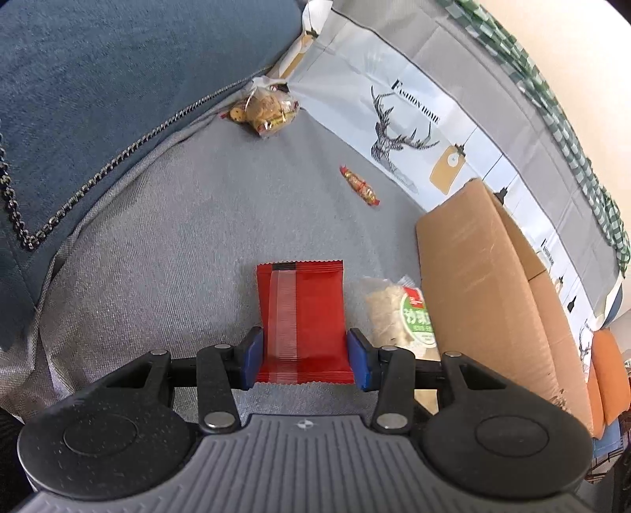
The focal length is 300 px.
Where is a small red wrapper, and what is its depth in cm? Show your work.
Location: (359, 186)
Edge pixels: (340, 166), (378, 204)
Size in pixels = sqrt((378 - 340)^2 + (204 - 166)^2) = 54 px
Actual size ≈ 7.3 cm
Distance = focal length * actual size / size in pixels = 300 * 7.3 / 54 = 40.6 cm
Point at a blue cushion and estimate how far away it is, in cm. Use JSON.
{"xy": [99, 91], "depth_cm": 8.6}
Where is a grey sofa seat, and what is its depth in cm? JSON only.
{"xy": [189, 245], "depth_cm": 18.8}
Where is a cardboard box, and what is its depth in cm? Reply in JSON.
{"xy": [473, 284], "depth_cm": 27.2}
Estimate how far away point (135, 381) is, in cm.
7.6
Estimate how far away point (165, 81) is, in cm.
14.2
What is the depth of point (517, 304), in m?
0.209
